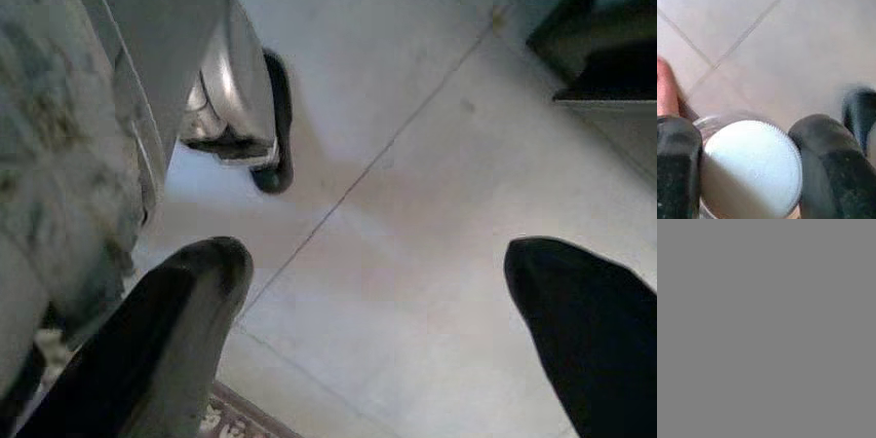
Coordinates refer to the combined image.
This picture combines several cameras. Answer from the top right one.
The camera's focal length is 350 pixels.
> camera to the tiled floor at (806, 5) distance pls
Roughly 24.3 inches
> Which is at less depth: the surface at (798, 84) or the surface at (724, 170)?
The surface at (724, 170)
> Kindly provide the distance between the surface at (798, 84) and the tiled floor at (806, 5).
Roughly 5.4 inches
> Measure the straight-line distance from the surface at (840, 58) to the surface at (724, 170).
Roughly 22.3 inches
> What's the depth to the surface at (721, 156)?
Roughly 3.4 inches
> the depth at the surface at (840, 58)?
Roughly 24.6 inches
